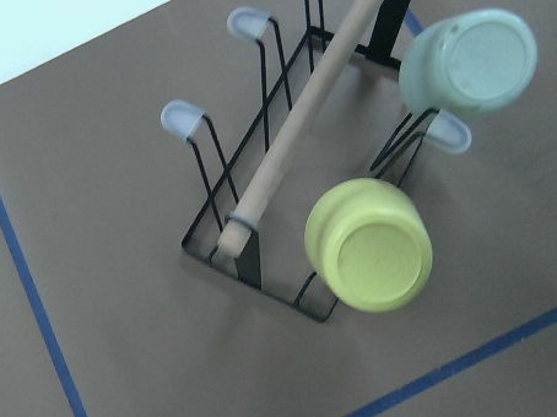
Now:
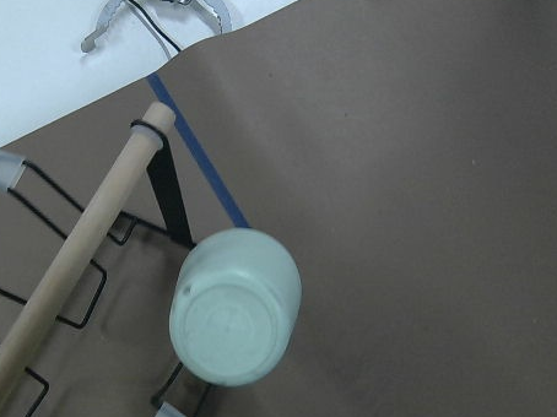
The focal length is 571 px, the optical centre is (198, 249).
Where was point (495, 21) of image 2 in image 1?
out of view
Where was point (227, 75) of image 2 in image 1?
out of view
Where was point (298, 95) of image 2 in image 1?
out of view
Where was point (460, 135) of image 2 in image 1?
out of view
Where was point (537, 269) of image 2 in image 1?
out of view
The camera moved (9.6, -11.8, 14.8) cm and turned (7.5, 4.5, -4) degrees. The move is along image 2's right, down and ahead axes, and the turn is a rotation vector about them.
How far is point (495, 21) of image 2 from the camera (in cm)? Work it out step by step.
In image 1: out of view, so can't triangulate
Estimated depth ≈ 47.2 cm
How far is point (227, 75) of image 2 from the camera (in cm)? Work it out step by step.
In image 1: out of view, so can't triangulate
Estimated depth ≈ 45.2 cm
